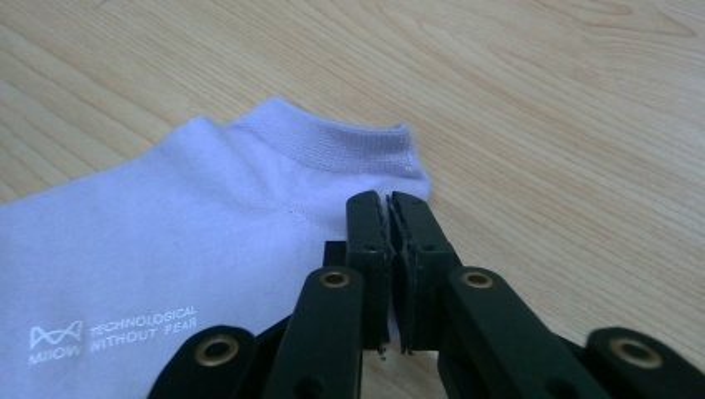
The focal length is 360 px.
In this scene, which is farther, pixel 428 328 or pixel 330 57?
pixel 330 57

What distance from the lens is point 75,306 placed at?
0.09 m

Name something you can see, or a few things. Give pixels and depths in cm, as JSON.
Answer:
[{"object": "lavender sock", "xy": [167, 250], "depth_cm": 9.5}]

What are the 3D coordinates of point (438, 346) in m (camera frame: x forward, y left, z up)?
(0.076, -0.018, -0.031)

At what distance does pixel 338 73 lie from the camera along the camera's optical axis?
149mm

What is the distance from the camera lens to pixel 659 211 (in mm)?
112

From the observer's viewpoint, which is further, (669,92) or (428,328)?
(669,92)

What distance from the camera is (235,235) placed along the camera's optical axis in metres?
0.10

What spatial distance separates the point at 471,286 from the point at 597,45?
13.7 centimetres

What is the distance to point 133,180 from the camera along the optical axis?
111 mm

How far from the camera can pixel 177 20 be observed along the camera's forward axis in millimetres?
172

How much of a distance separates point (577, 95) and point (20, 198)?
209 millimetres

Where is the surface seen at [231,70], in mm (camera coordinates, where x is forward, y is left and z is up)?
(154, 51, 55)

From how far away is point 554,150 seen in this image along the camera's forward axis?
0.411ft

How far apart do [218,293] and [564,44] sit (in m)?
0.16

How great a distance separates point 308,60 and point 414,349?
0.12m

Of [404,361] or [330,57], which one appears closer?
[404,361]

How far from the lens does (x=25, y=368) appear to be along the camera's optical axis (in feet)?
0.33
